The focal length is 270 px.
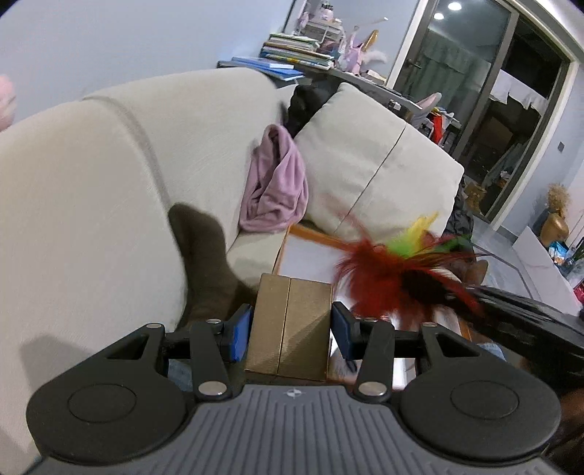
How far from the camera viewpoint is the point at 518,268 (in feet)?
5.463

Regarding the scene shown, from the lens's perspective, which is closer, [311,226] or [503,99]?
[311,226]

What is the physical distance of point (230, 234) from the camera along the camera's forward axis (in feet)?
1.580

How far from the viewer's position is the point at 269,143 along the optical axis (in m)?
0.507

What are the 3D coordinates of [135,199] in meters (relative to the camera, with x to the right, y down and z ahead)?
(-0.171, -0.043, 0.248)

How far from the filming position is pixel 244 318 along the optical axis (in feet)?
0.369

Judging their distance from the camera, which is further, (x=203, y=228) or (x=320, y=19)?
(x=320, y=19)

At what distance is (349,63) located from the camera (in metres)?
1.563

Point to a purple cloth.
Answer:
[277, 186]

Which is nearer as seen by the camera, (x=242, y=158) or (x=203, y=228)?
(x=203, y=228)

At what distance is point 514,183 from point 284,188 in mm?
2570

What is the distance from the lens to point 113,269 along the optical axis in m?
0.214

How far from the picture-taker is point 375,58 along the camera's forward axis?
5.402ft

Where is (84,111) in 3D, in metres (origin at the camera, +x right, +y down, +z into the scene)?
(-0.221, -0.133, 0.191)

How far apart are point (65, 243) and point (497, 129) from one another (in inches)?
141.68

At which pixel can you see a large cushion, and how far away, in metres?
[372,161], 0.552 metres

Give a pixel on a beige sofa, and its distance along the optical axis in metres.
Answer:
(110, 183), 0.216 metres

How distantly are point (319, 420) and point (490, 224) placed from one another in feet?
9.355

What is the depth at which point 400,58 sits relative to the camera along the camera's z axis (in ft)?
5.311

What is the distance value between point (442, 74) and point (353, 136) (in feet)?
8.230

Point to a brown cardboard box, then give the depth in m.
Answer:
(290, 325), 0.119 m
